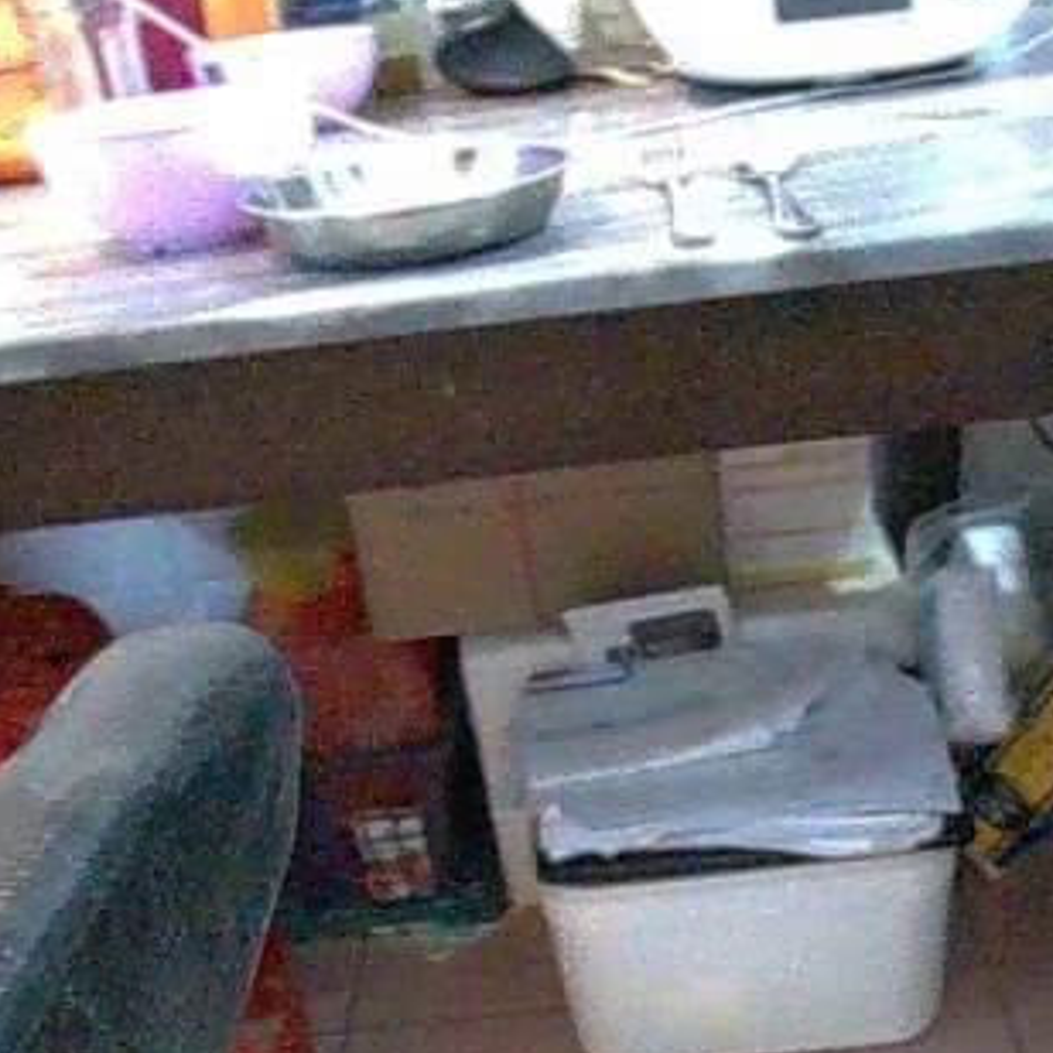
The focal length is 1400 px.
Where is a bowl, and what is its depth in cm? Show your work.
Pixel: (476, 210)
Edges: (259, 217), (558, 187)
Size in the image = √((558 - 259)² + (217 - 187)²) = 301 px
True size ≈ 13.1 cm
Depth = focal length · true size / size in the image = 1400 · 13.1 / 301 = 60.9 cm
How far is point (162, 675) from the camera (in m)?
0.09
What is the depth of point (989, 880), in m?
1.33
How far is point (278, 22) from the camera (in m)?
1.12
